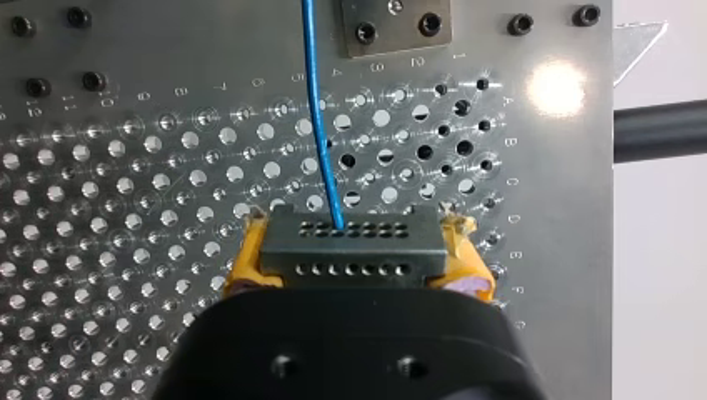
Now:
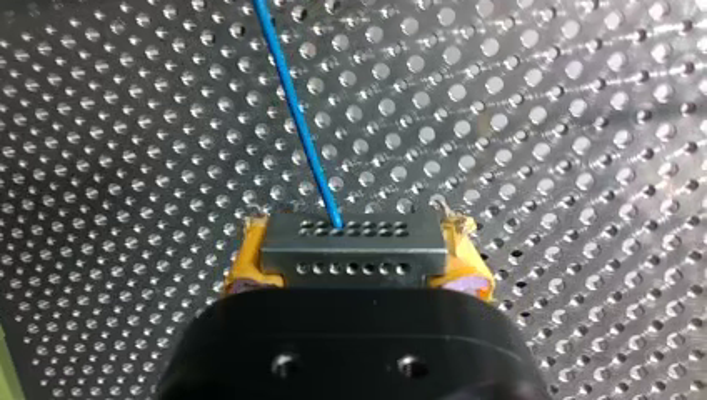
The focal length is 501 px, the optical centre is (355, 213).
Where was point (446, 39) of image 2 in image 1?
out of view
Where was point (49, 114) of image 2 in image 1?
out of view
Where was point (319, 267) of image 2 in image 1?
moved
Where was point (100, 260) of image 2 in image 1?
out of view
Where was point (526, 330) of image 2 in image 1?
out of view
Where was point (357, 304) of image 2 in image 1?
on the gripper
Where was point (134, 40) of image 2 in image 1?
out of view
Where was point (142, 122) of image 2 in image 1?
out of view
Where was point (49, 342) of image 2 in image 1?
out of view
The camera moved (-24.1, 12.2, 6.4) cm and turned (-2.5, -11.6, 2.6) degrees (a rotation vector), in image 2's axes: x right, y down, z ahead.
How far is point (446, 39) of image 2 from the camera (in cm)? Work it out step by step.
Same point in image 1: out of view, so can't triangulate
Depth ≈ 27.4 cm
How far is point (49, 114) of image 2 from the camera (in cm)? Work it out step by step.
Same point in image 1: out of view, so can't triangulate
Depth ≈ 35.4 cm
